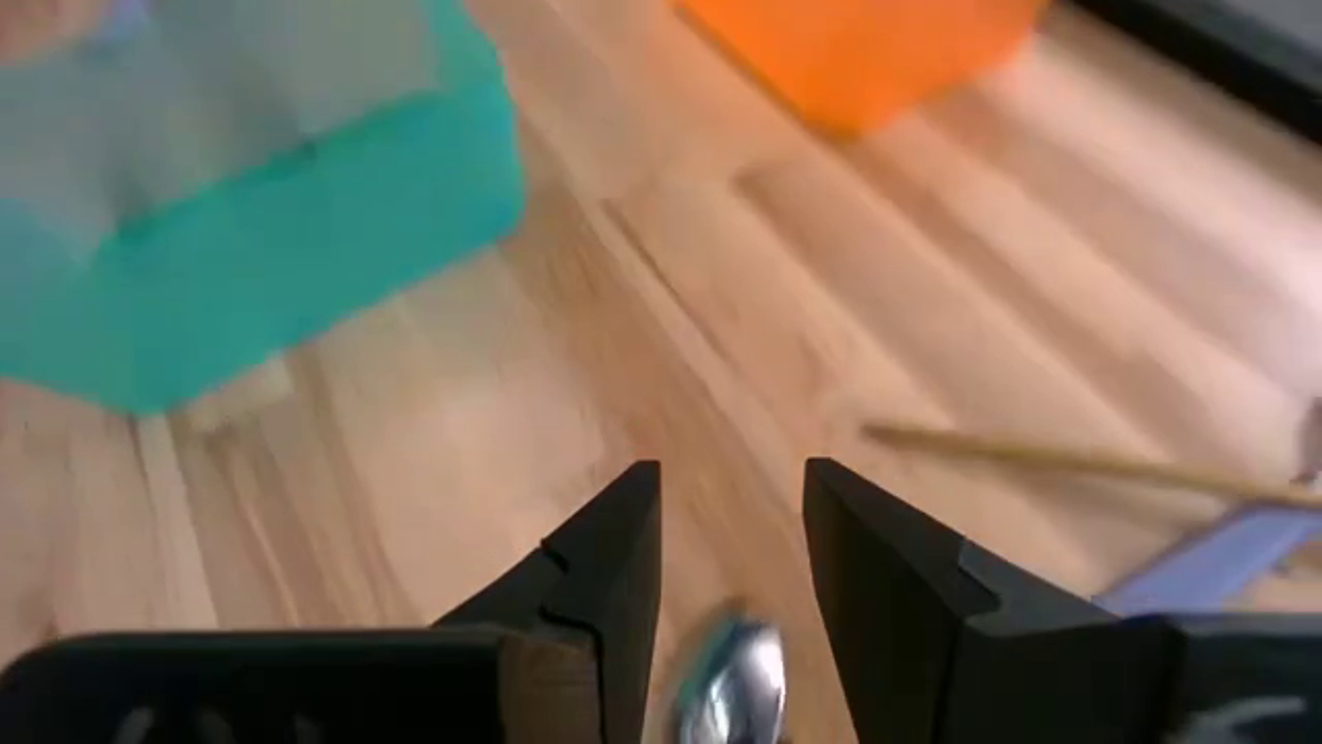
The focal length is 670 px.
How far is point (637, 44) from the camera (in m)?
0.317
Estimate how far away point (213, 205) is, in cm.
29.2
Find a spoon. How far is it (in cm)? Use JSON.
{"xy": [728, 678], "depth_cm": 18.1}
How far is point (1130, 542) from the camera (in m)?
0.191
